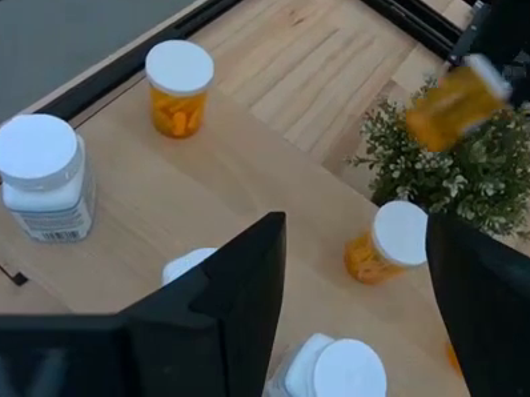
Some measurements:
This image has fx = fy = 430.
Question: If the end effector travels 0.1 m straight along where it's pointed, does it stop short of the orange medicine bottle at column 470, row 95? Answer yes or no.
Answer: yes

Question: If the end effector travels 0.31 m straight along where it's pointed, does it stop short of the round white cap at column 398, row 229? Answer yes or no.
Answer: no

Question: If the end effector travels 0.2 m straight along where it's pointed, does it stop short of the white bottle at column 37, row 157? Answer yes or no.
Answer: no

